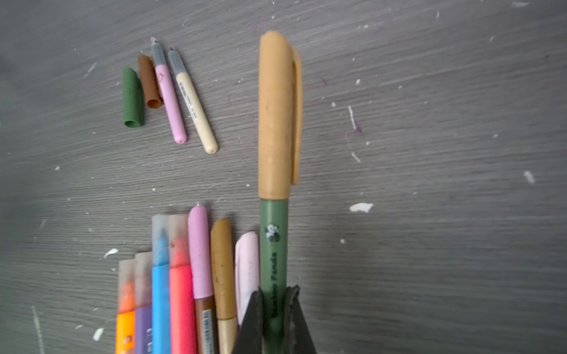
[request] nearer the camera? the pen seen at <274, 238> or the spot at <498, 222>
[reply] the pen seen at <274, 238>
[request] Camera distance of the spot at <205, 106>? A rough figure will do. Don't use digits.
[reply] nineteen centimetres
[request] Which is closer to where the photo was taken from, the spot at <47, 340> or the spot at <182, 258>?
[reply] the spot at <182, 258>
[request] Can you measure the pen seen at <274, 238> to the spot at <498, 222>? A rough figure will do. Don't use digits.
[reply] twelve centimetres
[request] At what distance from the camera does the spot at <257, 313> appear? A rough figure will do. Don't use digits.
[reply] eight centimetres
